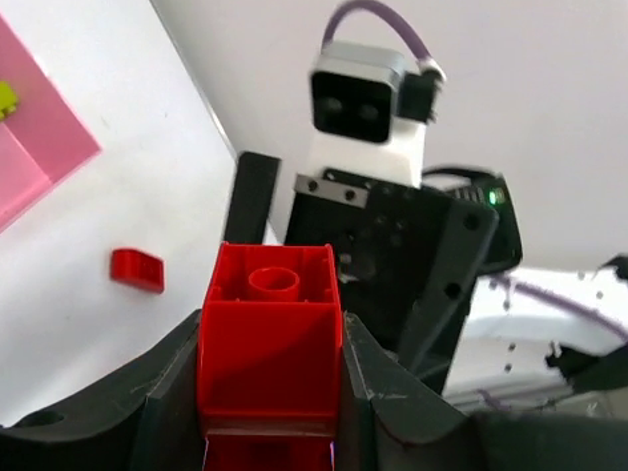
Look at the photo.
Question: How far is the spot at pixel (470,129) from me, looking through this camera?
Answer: About 30.4 inches.

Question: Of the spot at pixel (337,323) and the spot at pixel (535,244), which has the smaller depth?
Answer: The spot at pixel (337,323).

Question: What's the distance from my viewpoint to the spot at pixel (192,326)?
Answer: About 5.0 inches.

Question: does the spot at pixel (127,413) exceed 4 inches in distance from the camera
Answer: No.

